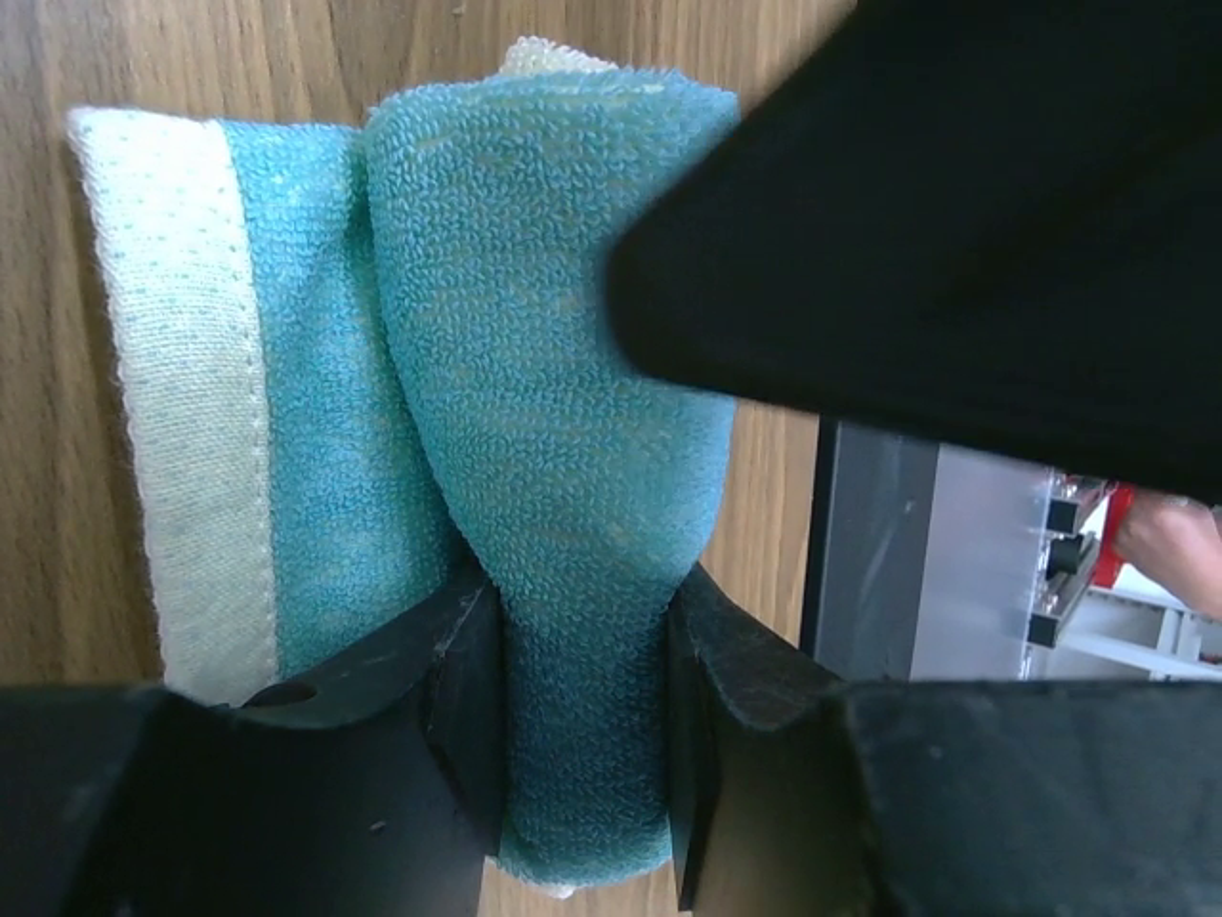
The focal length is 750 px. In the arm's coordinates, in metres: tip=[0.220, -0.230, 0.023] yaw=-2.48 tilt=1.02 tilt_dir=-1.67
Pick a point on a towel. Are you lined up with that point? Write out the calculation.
Towel: pixel (375, 381)
Spot straight below the gripper: (527, 532)
Gap right in the picture: about -0.042 m
Gap up in the picture: about 0.038 m
Picture right, in the arm's axes = (cos(yaw), sin(yaw)) = (cos(-2.48), sin(-2.48)) = (-0.789, -0.614)
Picture up, in the arm's axes = (-sin(yaw), cos(yaw)) = (0.614, -0.789)
Move = gap right * picture right + gap up * picture up = -0.042 * (-0.789, -0.614) + 0.038 * (0.614, -0.789) = (0.056, -0.004) m
Target = tip + move = (0.220, -0.230) + (0.056, -0.004) = (0.276, -0.234) m
Length of the move = sqrt(0.056^2 + (-0.004)^2) = 0.056 m
Lined up (within 0.02 m)? 0.056 >= 0.02, so no
